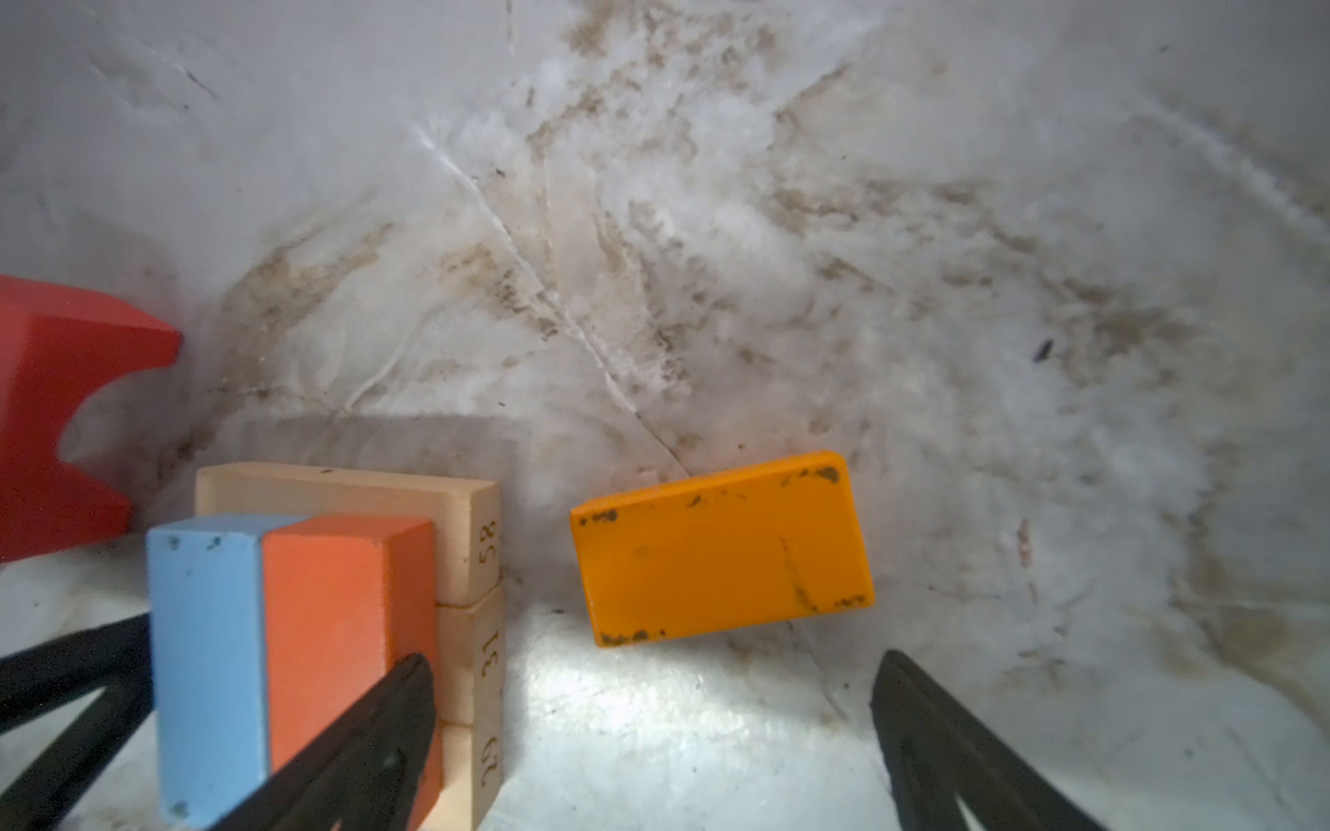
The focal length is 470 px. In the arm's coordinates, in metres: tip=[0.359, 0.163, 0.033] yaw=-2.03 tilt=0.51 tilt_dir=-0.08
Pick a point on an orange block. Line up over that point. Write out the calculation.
Orange block: pixel (719, 548)
Spot straight below the gripper: (664, 637)
Error right in the picture ≈ 0.014 m
Error up in the picture ≈ 0.025 m
Picture right, in the arm's axes = (cos(yaw), sin(yaw)) = (cos(-2.03), sin(-2.03)) = (-0.443, -0.896)
Picture up, in the arm's axes = (-sin(yaw), cos(yaw)) = (0.896, -0.443)
Move = error right · picture right + error up · picture up = 0.014 · (-0.443, -0.896) + 0.025 · (0.896, -0.443) = (0.016, -0.024) m
Target = tip + move = (0.359, 0.163) + (0.016, -0.024) = (0.375, 0.139) m
Distance to move = √(0.016² + (-0.024)²) = 0.029 m
Already lined up (within 0.02 m)? 0.029 ≥ 0.02, so no
